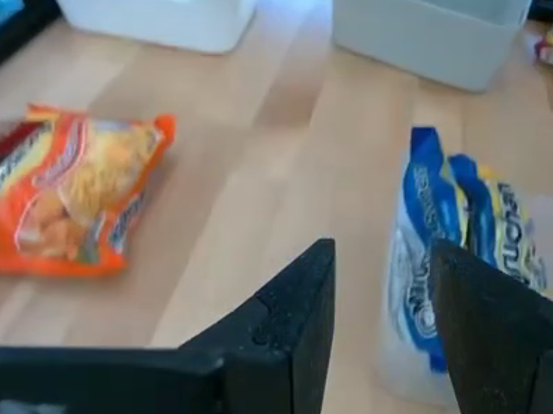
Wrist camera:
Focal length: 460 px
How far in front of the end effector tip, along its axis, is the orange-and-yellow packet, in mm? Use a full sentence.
The along-axis distance from the fingertips to the orange-and-yellow packet works out to 147 millimeters.
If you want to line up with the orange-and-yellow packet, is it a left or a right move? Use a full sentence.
With respect to the fingers, the orange-and-yellow packet is located on the left.
